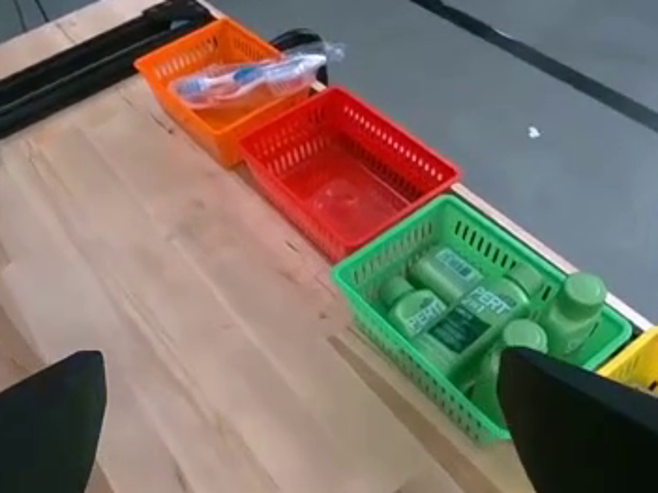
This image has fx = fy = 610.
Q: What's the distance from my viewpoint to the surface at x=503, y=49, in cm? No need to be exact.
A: 211 centimetres or so.
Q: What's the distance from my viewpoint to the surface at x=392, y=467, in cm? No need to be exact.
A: 38 centimetres or so.
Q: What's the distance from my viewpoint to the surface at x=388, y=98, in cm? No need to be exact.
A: 197 centimetres or so.
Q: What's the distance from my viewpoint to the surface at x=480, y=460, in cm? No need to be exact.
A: 38 centimetres or so.
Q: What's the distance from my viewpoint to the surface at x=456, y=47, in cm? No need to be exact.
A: 214 centimetres or so.
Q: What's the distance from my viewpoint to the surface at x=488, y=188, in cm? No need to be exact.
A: 170 centimetres or so.
